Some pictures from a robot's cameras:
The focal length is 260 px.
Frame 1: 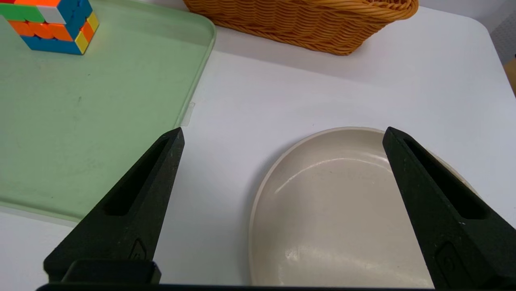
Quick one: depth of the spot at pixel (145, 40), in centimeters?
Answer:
Approximately 31.8 centimetres.
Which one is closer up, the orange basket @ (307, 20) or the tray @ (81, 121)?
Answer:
The tray.
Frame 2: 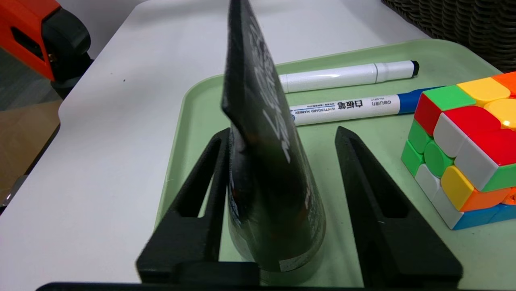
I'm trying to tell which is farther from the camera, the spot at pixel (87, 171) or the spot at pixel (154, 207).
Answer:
The spot at pixel (87, 171).
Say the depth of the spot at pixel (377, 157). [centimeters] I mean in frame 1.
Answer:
Approximately 26.0 centimetres.
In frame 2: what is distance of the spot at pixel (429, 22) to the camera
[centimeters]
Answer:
Approximately 28.6 centimetres.
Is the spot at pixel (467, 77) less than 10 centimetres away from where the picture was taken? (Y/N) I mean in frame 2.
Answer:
N.
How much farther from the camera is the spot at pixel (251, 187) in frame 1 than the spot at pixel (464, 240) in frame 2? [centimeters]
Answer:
9.3 centimetres.
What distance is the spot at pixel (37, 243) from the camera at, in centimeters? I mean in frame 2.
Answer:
Approximately 17.3 centimetres.
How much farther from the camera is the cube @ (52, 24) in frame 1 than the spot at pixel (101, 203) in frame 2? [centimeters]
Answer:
7.1 centimetres.
